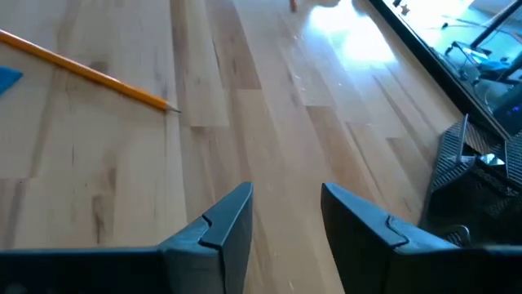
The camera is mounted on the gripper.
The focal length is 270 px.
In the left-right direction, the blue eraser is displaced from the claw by 7.8 in left.
